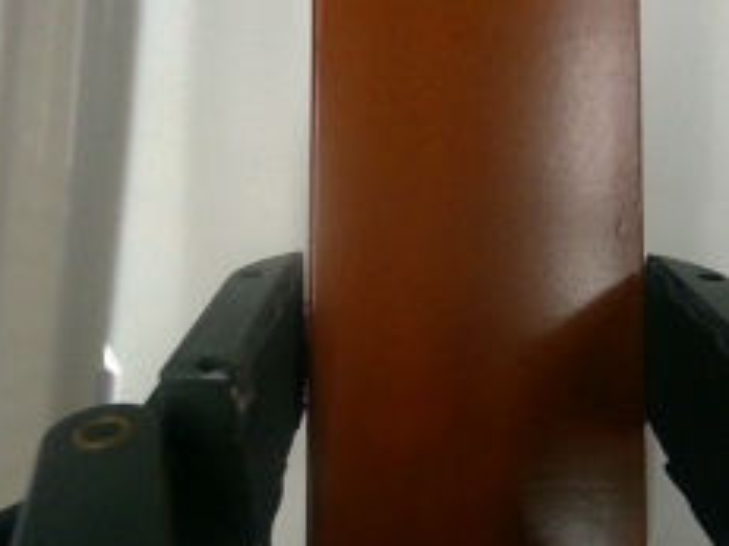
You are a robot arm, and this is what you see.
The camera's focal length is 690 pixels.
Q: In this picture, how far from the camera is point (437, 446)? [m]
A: 0.081 m
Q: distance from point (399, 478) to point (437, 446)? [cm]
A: 0.6 cm
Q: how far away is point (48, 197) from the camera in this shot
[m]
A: 0.130 m
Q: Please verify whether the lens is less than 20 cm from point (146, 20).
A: Yes
